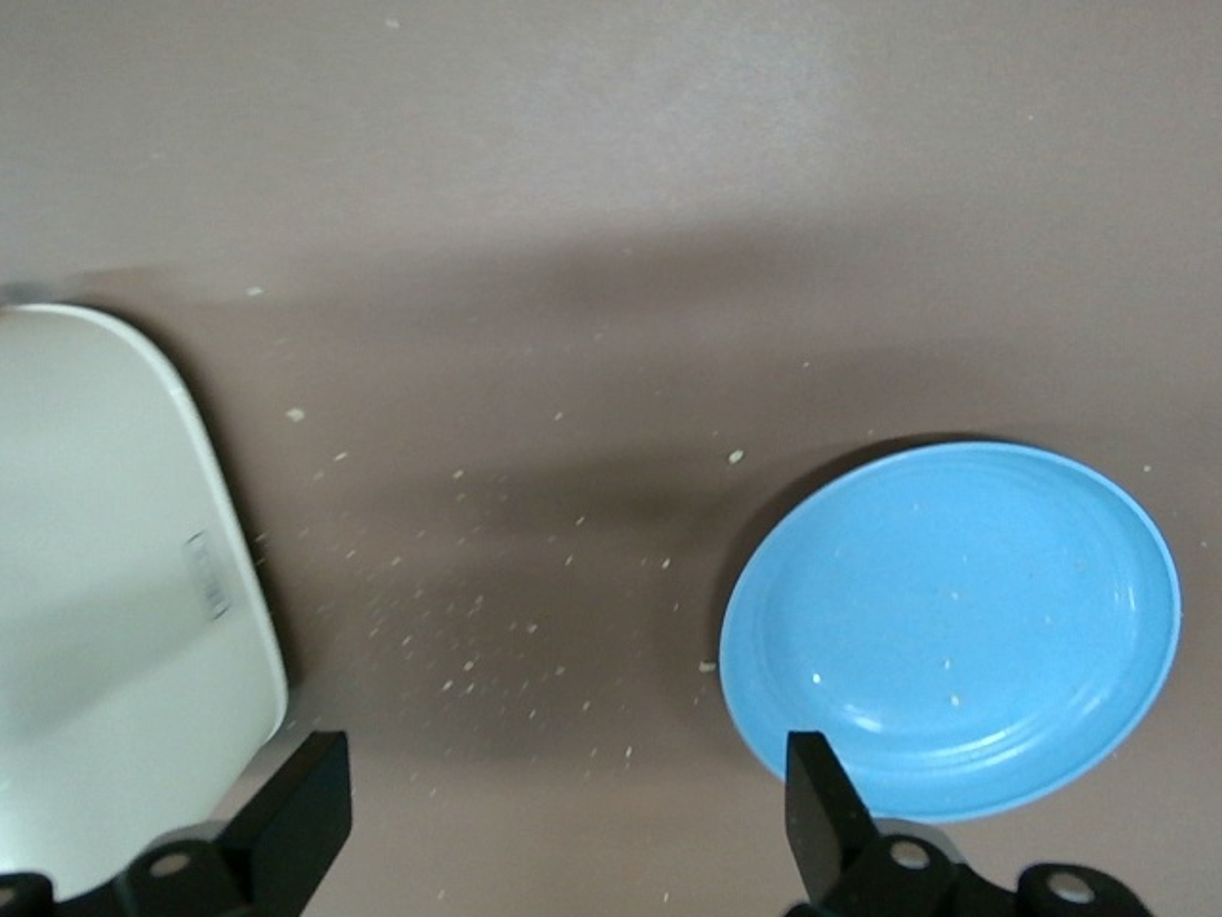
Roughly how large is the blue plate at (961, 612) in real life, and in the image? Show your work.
Real size ~ 19.8 cm
Edge pixels: (724, 688), (1176, 575)
Size in pixels = sqrt((1176 - 724)**2 + (688 - 575)**2) = 466 px
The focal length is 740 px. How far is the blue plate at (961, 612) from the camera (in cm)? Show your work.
Distance from the camera = focal length * real size / size in pixels = 740 * 19.8 / 466 = 31.4 cm
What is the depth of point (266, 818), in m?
0.117
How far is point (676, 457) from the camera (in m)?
0.328
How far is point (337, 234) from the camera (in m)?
0.301
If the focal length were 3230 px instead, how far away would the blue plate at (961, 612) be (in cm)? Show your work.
Distance from the camera = focal length * real size / size in pixels = 3230 * 19.8 / 466 = 137.2 cm
